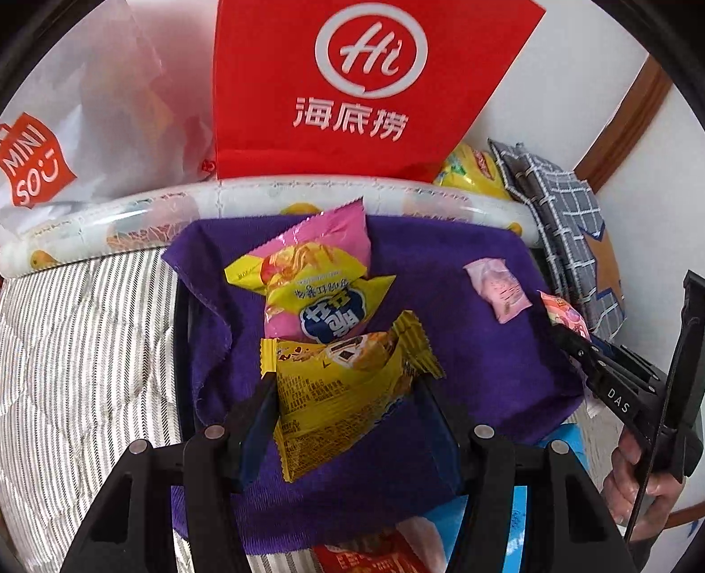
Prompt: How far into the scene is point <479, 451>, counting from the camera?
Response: 2.4 in

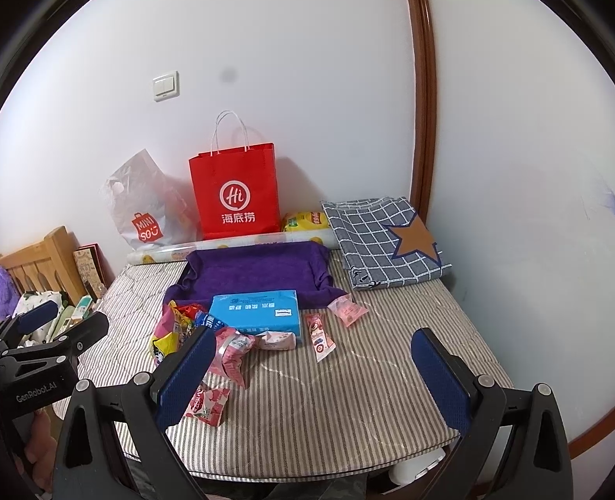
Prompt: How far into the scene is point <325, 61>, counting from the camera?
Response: 21.5 in

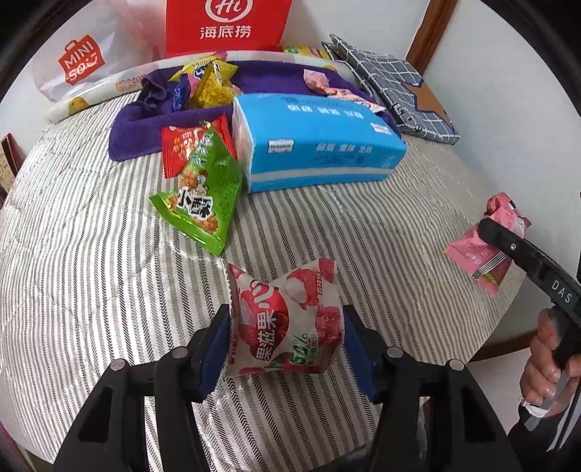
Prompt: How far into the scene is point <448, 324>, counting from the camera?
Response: 6.6 in

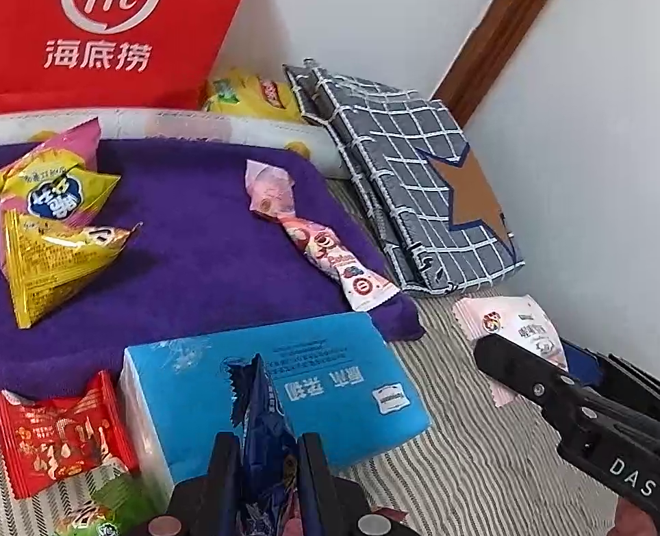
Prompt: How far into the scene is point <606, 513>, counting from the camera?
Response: 14.2 in

